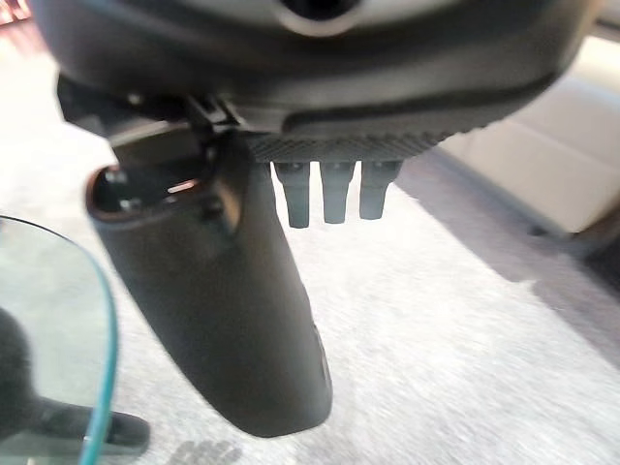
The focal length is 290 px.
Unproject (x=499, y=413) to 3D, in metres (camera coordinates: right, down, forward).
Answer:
(0.287, 0.256, 0.435)

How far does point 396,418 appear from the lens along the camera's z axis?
1.450 feet

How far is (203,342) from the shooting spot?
65mm

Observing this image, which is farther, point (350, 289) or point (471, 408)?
point (350, 289)

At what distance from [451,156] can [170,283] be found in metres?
0.81

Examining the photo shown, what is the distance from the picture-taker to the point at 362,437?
1.414 ft

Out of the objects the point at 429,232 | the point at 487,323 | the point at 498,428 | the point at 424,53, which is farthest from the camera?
the point at 429,232

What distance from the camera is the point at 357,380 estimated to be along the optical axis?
19.05 inches

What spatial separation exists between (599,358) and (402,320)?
314 millimetres

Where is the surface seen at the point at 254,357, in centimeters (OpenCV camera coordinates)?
(-1.3, 2.7, 6.9)

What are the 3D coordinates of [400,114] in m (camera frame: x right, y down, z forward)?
(0.017, -0.024, 0.054)

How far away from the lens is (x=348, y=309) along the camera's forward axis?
570 mm

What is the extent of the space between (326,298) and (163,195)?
0.55 meters

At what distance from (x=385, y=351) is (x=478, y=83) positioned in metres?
0.52

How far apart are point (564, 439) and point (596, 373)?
13.0cm

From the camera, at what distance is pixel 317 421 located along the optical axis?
0.301ft

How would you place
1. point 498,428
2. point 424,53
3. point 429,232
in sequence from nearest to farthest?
point 424,53
point 498,428
point 429,232

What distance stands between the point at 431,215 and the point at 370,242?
181 millimetres

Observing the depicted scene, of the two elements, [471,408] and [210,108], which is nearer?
[210,108]

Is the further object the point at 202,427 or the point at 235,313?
the point at 202,427

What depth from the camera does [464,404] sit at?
44.7 centimetres

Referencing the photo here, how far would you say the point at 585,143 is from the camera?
45.6 centimetres

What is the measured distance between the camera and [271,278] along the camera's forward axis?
66 millimetres
